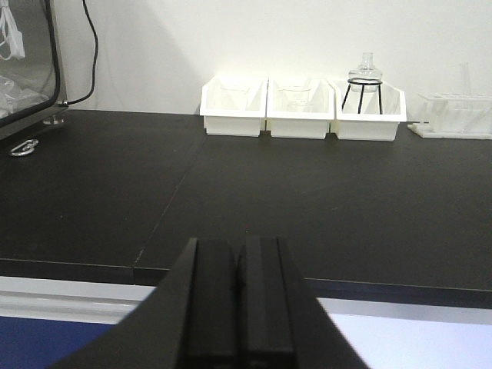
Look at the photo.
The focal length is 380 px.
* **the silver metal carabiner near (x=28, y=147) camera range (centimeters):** 79.3
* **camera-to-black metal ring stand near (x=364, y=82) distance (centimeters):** 89.5
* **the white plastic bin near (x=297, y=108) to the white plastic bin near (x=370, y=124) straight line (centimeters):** 18.0
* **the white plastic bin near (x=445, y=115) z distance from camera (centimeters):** 93.8
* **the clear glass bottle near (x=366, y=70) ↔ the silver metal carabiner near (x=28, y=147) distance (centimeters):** 76.6
